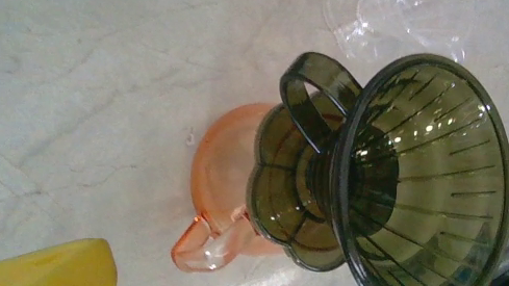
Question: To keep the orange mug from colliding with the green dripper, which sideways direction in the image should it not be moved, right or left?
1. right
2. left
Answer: 1.

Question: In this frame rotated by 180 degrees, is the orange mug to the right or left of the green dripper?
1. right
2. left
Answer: 1.

